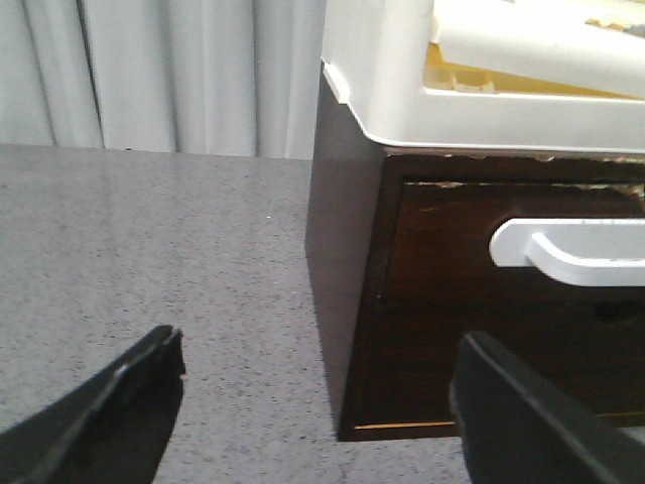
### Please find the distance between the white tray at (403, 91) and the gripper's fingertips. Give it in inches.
The white tray at (403, 91) lies roughly 6.3 inches from the fingertips.

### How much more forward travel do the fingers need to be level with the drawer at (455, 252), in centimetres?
In the pointing direction, the distance still to close between the jaws and the drawer at (455, 252) is 15.3 centimetres.

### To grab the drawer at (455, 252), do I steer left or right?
With the gripper as reference, the drawer at (455, 252) sits to the right.

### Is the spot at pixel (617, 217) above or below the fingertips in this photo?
In the photo, the spot at pixel (617, 217) is above the fingertips.

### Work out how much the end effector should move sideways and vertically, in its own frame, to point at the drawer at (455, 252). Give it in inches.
The alignment correction needed for the drawer at (455, 252) in the gripper frame is 3.0 inches right and 1.6 inches down.

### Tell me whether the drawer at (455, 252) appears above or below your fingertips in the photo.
The drawer at (455, 252) appears above the fingertips in the photo.

